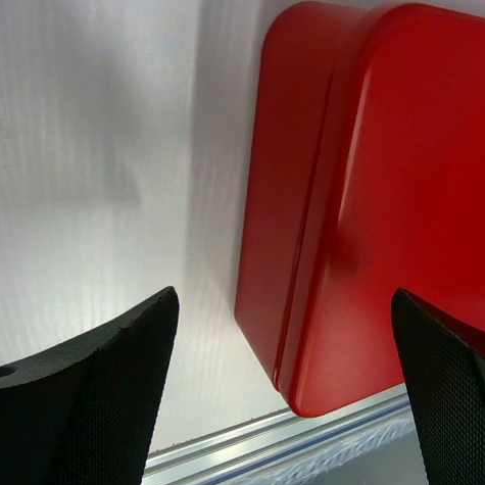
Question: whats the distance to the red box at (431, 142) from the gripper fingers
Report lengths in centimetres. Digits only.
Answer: 7.7

